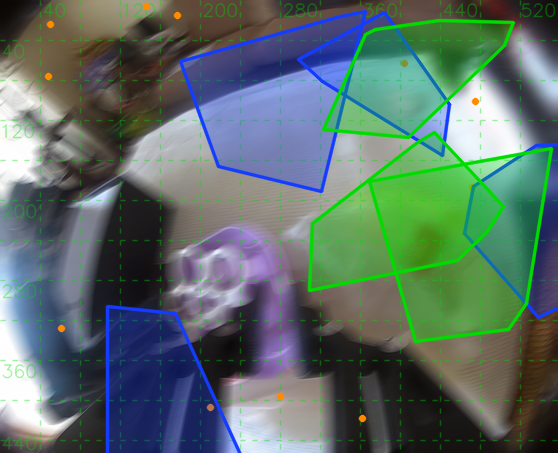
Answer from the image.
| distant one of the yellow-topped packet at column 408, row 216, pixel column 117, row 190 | pixel column 117, row 190 |
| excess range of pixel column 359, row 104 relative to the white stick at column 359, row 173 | 3.9 cm |
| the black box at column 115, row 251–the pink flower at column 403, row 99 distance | 46.4 cm |
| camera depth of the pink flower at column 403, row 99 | 23.1 cm |
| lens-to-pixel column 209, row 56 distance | 71.8 cm |
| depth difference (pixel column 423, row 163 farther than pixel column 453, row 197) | 2.8 cm |
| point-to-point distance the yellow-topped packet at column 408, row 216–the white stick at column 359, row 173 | 10.6 cm |
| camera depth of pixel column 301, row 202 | 25.7 cm |
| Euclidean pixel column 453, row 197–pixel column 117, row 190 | 43.3 cm |
